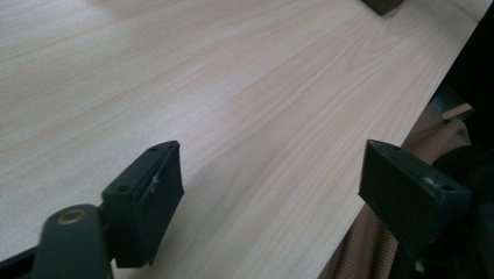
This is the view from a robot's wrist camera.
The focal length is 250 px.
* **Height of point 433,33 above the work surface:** 0 mm.
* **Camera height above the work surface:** 135 mm.
